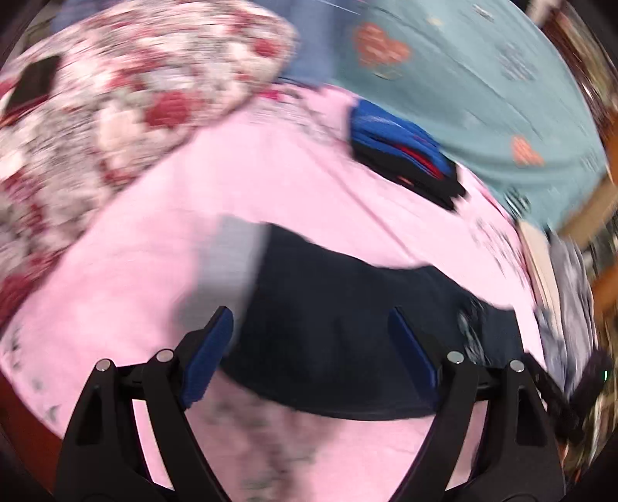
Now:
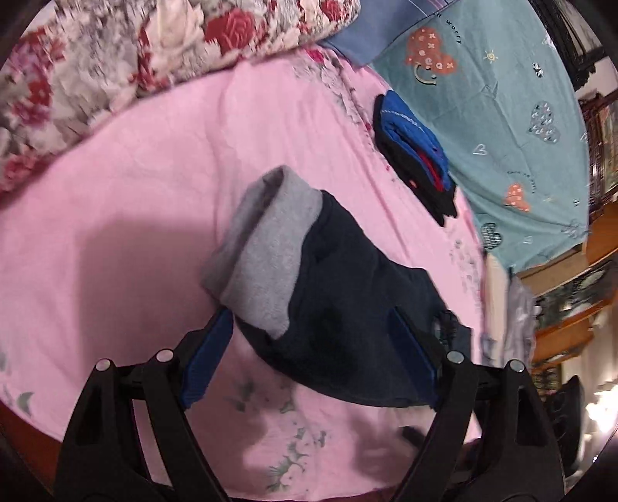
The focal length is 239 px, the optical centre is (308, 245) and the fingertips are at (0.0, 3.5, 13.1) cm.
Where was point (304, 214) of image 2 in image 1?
[244, 249]
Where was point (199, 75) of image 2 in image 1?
[163, 156]
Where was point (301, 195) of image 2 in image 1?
[238, 234]
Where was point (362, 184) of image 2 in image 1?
[342, 201]
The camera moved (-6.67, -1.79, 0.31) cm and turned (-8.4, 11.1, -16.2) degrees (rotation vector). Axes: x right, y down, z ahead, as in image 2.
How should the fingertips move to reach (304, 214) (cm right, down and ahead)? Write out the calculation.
Same point in image 1: (244, 249)
Lens distortion: small
With the camera's turn undone = (244, 249) rotated by (8.4, -11.1, 16.2) degrees = (197, 186)
Parallax in x = 197 − 304 = -107 px
Pixels from centre = 197 − 308 = -111 px
Depth = (focal length × move right − pixels from centre × move ahead) / parallax = (239 × (-6.67) − (-111) × 0.31) / (-107) = (-1594.13 − (-34.41)) / (-107) = -1559.72 / (-107) = 14.6 cm
Right of the camera = (x − centre x) × depth / focal length = (304 − 308) × 14.6 / 239 = -0.2 cm
Down from the camera = (y − centre y) × depth / focal length = (214 − 245) × 14.6 / 239 = -1.9 cm
Offset = (right, down, depth) − fingertips = (-0.2, -1.9, 14.6) − (0.0, 3.5, 13.1) = (-0.2, -5.4, 1.5) cm
Is that point where the fingertips would close? no
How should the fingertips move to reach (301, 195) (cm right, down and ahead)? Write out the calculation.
Same point in image 1: (238, 234)
Lens distortion: small
With the camera's turn undone = (238, 234) rotated by (8.4, -11.1, 16.2) degrees = (194, 168)
Parallax in x = 194 − 301 = -107 px
Pixels from centre = 194 − 308 = -114 px
Depth = (focal length × move right − pixels from centre × move ahead) / parallax = (239 × (-6.67) − (-114) × 0.31) / (-107) = (-1594.13 − (-35.34)) / (-107) = -1558.79 / (-107) = 14.6 cm
Right of the camera = (x − centre x) × depth / focal length = (301 − 308) × 14.6 / 239 = -0.4 cm
Down from the camera = (y − centre y) × depth / focal length = (195 − 245) × 14.6 / 239 = -3.1 cm
Offset = (right, down, depth) − fingertips = (-0.4, -3.1, 14.6) − (0.0, 3.5, 13.1) = (-0.4, -6.6, 1.5) cm
Is that point where the fingertips would close? no
